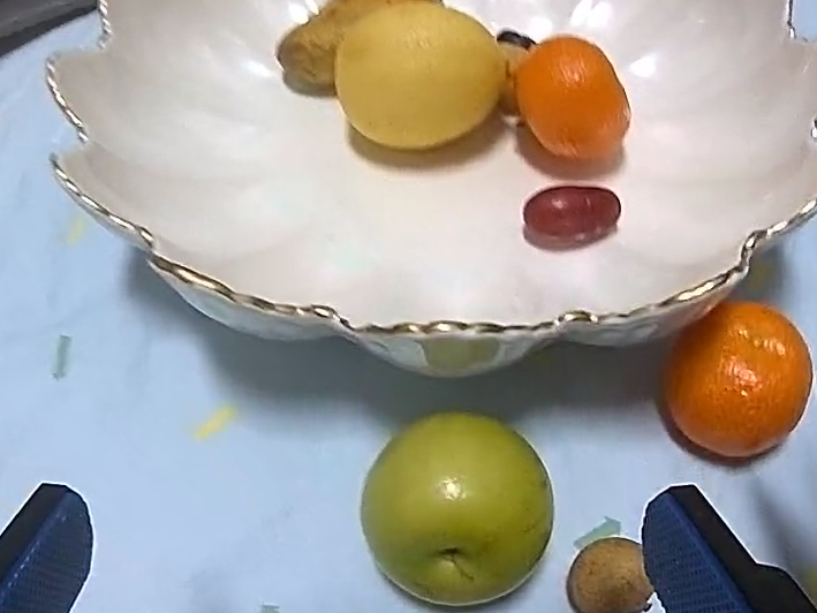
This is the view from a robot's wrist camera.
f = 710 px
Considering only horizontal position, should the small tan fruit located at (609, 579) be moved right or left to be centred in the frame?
left
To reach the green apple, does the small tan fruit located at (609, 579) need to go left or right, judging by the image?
left
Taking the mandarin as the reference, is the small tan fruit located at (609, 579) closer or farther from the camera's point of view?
closer
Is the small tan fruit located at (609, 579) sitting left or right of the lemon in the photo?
right
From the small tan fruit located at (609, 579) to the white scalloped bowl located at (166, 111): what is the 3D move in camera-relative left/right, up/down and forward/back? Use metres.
left 0.138 m, then up 0.142 m, then forward 0.109 m
